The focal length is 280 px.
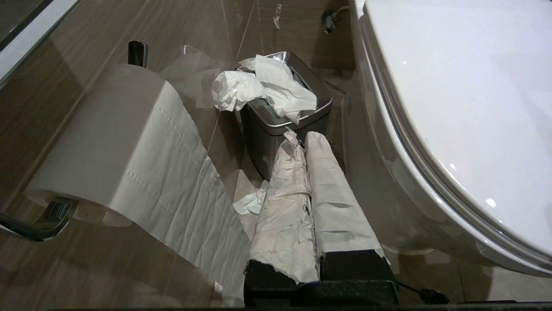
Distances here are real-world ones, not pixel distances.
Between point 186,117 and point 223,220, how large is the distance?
0.158 meters

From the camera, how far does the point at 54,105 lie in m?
0.216

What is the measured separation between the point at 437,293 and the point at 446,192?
1.482 feet

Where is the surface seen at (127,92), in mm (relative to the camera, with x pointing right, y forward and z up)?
(-101, 189, 46)

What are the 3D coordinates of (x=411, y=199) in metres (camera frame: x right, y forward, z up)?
(0.200, 0.406, -0.058)

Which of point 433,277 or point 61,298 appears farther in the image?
point 433,277

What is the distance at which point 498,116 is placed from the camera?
375 mm

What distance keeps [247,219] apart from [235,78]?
0.384 meters

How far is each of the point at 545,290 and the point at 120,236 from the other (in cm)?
93.7

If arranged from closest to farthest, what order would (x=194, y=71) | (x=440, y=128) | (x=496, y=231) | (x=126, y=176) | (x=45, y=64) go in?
1. (x=126, y=176)
2. (x=45, y=64)
3. (x=496, y=231)
4. (x=440, y=128)
5. (x=194, y=71)

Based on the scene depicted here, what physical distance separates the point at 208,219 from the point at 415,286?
1.990ft

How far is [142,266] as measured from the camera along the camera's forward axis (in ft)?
1.189

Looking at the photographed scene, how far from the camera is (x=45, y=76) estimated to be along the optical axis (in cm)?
20.5

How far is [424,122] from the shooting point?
1.222 ft

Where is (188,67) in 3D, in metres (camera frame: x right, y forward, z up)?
(-0.137, 0.446, 0.148)

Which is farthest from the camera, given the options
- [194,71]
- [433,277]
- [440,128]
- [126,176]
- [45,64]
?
[433,277]

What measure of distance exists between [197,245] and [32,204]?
0.460 ft

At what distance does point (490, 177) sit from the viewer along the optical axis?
12.99 inches

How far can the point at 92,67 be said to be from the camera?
9.75 inches

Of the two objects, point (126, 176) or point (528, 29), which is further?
point (528, 29)

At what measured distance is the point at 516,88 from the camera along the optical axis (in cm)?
40.0

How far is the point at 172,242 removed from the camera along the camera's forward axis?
0.238m
